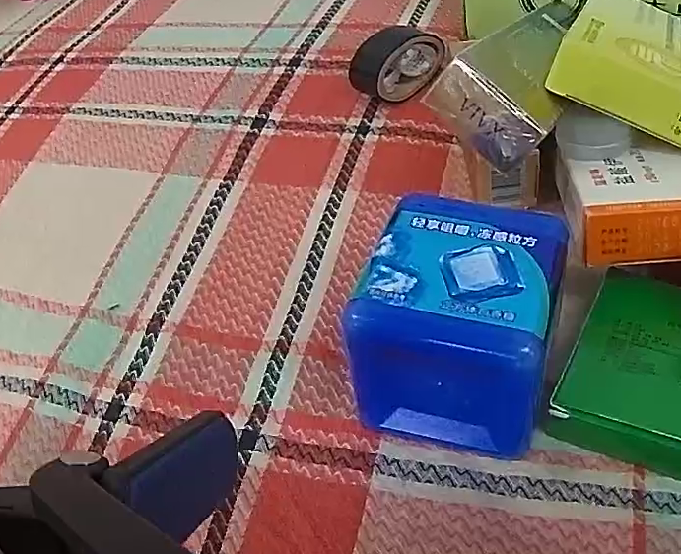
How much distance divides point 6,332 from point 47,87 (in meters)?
0.182

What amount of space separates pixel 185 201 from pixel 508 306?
0.172 metres

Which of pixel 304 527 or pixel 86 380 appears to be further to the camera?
pixel 86 380

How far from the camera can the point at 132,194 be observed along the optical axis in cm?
32.0

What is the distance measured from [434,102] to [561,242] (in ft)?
0.216

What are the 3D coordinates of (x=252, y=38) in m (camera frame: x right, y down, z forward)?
(-0.052, -0.132, 0.396)

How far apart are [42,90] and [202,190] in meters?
0.154

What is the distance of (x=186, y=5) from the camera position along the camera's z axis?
44.2 cm

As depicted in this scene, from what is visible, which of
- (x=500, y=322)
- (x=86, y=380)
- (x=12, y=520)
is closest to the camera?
(x=12, y=520)

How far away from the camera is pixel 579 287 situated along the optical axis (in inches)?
9.70

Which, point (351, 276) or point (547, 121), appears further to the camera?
point (351, 276)

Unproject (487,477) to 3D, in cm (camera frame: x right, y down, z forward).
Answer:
(4.2, 6.0, 21.0)

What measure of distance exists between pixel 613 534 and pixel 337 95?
24.2cm

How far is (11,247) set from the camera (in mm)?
305

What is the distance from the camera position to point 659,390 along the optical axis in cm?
20.2

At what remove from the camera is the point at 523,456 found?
0.212m

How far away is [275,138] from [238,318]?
0.343 ft

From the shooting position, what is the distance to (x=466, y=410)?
0.199 m

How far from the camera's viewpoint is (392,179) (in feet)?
1.006

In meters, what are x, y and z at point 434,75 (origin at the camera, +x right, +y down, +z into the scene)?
(0.044, -0.098, 0.346)

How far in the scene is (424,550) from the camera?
197 millimetres

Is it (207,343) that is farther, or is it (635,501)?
(207,343)

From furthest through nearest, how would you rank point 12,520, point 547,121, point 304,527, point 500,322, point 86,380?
point 86,380, point 547,121, point 304,527, point 500,322, point 12,520
